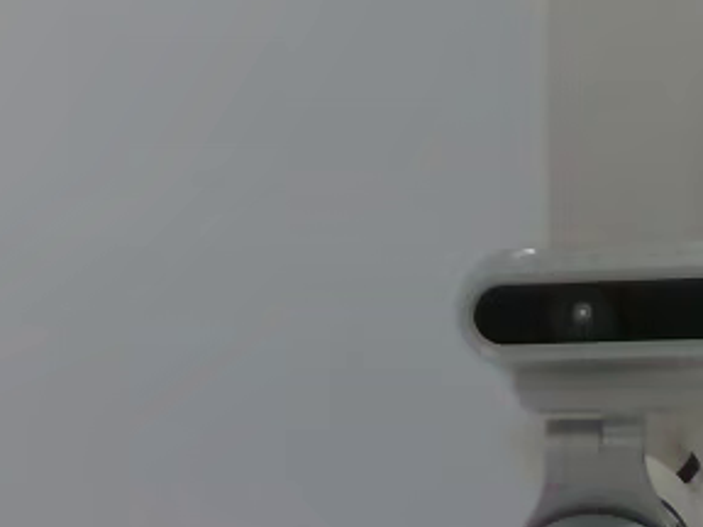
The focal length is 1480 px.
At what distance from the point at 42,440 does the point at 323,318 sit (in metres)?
0.176

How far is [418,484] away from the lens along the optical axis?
0.842 metres

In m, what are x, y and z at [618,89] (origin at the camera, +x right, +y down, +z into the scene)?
(0.331, -0.216, 1.831)

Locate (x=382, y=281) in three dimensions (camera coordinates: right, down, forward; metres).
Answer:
(0.017, 0.011, 0.853)

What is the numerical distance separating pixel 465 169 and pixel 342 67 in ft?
0.304

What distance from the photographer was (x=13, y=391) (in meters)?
0.871

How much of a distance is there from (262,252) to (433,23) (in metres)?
0.165

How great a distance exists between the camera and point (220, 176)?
0.867 meters

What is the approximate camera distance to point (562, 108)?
6.030 feet

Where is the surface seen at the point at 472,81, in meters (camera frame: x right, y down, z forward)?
(0.070, -0.105, 0.857)

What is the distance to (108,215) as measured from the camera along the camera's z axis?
87.3 centimetres

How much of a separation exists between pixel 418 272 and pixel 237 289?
105mm

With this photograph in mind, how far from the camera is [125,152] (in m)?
0.874

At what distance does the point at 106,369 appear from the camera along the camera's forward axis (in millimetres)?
867

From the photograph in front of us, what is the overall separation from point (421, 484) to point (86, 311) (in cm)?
21.8

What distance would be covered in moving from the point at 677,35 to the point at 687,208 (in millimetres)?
215

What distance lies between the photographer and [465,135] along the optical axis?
0.855 m

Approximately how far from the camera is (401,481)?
2.767 ft
